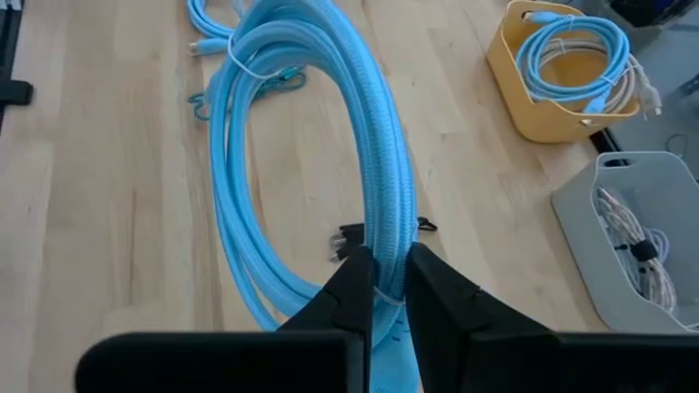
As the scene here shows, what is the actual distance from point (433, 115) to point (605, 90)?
0.216 meters

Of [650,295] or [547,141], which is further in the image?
[547,141]

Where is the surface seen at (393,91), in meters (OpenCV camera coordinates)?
(0.057, -0.145, 0.475)

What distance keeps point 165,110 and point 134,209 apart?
0.118 metres

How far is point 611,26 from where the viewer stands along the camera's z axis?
17.76 inches

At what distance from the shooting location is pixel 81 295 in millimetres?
291

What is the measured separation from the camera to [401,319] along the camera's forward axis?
0.361ft

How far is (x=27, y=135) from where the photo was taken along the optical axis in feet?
1.105

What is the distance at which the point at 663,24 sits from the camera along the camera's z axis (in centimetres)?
225.5

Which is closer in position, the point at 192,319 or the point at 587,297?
the point at 192,319

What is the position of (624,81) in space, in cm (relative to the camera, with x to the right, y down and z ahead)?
(35.3, -15.2, 45.3)

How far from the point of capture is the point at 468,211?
42.0 centimetres

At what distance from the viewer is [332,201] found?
384 mm

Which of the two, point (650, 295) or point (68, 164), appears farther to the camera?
point (650, 295)

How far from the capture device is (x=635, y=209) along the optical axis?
1.543 ft

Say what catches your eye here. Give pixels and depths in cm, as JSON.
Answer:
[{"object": "blue coil", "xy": [382, 235], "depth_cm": 10.2}]

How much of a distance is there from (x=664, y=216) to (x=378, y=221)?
0.511 meters

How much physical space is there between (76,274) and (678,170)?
64.9cm
